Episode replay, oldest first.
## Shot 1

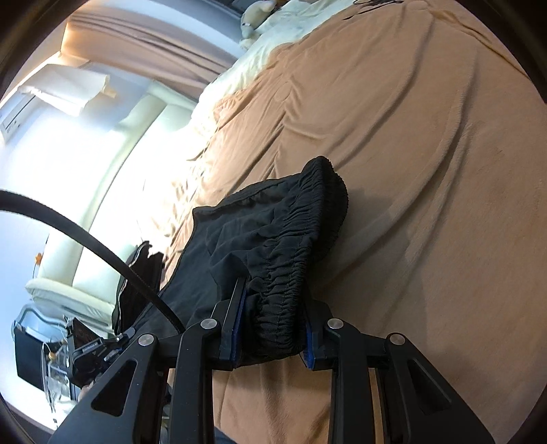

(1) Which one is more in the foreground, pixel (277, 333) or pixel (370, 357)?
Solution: pixel (370, 357)
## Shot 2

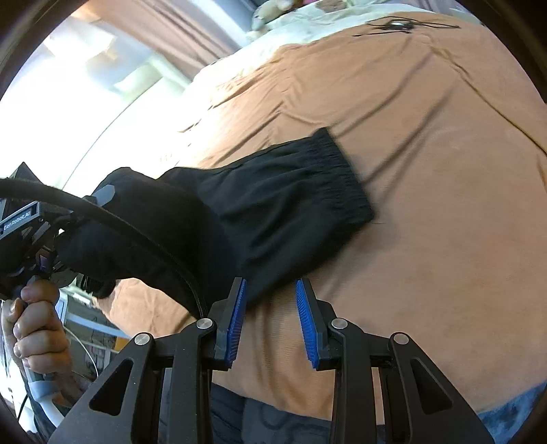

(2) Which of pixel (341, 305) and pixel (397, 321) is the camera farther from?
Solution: pixel (341, 305)
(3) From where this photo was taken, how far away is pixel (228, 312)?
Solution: 0.082 m
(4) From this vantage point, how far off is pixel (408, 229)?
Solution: 0.146 m
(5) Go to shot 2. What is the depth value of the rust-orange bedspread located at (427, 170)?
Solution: 0.157 m
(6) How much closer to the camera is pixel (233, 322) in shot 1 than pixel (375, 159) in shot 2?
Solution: 0.120 m
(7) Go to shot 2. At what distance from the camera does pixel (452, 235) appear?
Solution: 0.119 m
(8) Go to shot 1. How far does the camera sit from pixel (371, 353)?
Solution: 0.063 m
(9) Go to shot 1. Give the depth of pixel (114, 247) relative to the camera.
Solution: 0.921 m
